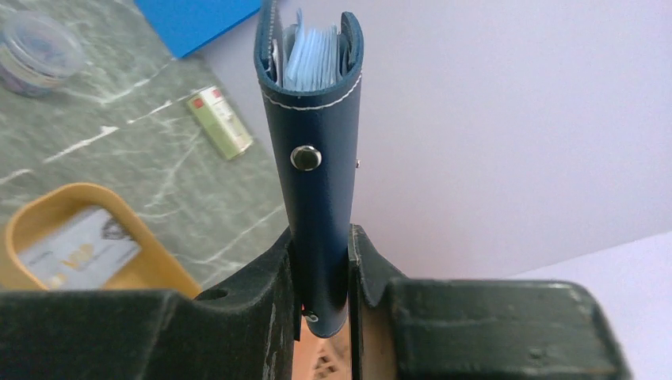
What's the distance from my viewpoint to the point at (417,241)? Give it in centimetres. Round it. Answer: Roughly 76 cm.
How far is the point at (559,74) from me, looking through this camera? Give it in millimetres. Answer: Roughly 556 mm.
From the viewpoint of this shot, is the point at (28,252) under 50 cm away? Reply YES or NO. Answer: YES.
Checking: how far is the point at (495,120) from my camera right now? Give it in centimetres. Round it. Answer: Roughly 61 cm.
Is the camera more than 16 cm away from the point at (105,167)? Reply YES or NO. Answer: YES.
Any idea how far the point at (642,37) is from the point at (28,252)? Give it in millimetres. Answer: Roughly 788 mm.
